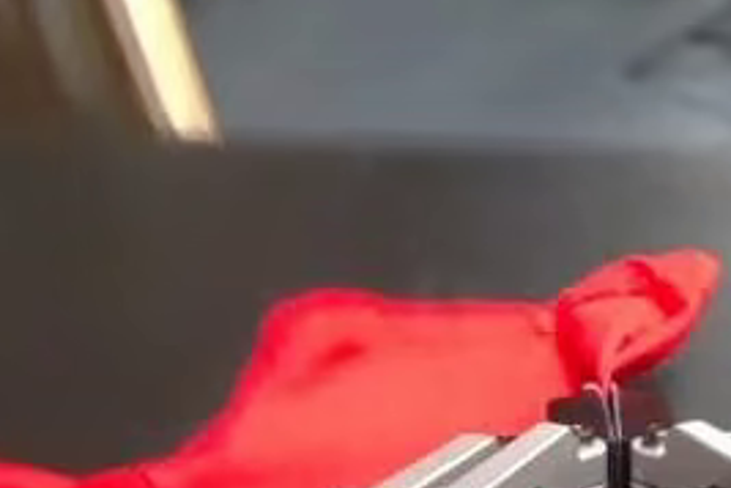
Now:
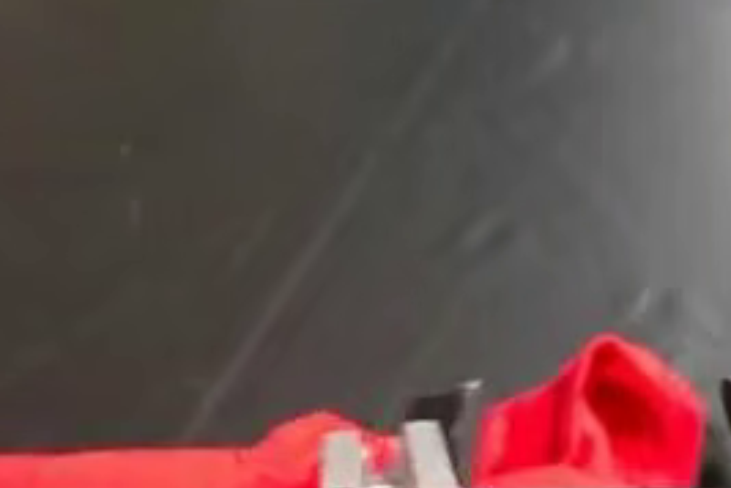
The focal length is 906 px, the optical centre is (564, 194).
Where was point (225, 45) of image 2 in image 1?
out of view
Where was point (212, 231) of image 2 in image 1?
out of view
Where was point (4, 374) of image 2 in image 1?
out of view
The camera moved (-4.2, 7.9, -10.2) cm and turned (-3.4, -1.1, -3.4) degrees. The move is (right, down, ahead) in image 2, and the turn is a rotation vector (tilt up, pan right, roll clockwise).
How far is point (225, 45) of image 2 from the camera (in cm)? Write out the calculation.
Same point in image 1: out of view, so can't triangulate
Estimated depth ≈ 41.9 cm
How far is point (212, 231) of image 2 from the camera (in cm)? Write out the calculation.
Same point in image 1: out of view, so can't triangulate
Estimated depth ≈ 30.8 cm
